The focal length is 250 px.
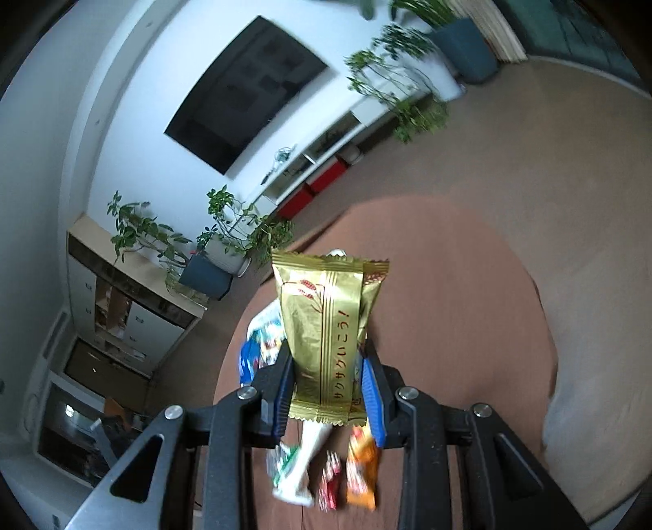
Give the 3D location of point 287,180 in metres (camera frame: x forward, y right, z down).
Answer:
(2.070, -0.347, -0.901)

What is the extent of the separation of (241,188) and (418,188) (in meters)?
1.677

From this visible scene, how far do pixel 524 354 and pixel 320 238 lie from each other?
443 mm

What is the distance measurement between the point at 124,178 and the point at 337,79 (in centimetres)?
235.2

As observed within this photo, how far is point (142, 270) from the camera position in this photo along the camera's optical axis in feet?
8.272

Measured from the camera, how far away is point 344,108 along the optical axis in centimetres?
159.2

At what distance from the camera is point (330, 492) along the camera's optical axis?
0.207 metres

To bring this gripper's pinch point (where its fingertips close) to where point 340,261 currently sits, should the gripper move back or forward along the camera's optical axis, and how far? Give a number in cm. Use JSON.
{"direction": "back", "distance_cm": 3.2}

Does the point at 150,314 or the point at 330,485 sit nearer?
the point at 330,485

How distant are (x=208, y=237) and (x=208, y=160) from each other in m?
0.753

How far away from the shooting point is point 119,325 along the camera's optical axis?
3.087 m

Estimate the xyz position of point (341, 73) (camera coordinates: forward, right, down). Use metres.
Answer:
(1.499, 0.116, -1.695)

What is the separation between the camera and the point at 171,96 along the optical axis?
4.649 feet

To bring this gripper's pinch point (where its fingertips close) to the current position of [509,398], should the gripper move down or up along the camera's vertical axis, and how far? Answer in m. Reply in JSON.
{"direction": "down", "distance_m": 0.072}

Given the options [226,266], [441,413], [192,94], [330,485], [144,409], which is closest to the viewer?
[441,413]

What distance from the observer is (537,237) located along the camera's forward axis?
641 millimetres

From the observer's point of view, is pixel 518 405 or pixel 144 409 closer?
pixel 518 405

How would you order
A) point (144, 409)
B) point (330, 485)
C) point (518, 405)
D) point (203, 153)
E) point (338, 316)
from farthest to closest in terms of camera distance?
point (144, 409) → point (203, 153) → point (330, 485) → point (518, 405) → point (338, 316)

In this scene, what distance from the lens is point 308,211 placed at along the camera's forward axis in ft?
6.637

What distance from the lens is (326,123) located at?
1707 mm

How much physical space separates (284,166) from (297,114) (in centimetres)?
49.0

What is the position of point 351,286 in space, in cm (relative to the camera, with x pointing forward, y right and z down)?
(9.3, 0.9, 0.2)

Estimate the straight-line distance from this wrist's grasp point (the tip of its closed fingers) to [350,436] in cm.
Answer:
19.2

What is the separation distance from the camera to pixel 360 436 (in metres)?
0.216

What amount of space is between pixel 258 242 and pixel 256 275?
0.332m

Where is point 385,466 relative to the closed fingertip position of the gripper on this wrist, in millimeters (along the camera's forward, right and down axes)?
(74, 60, 156)
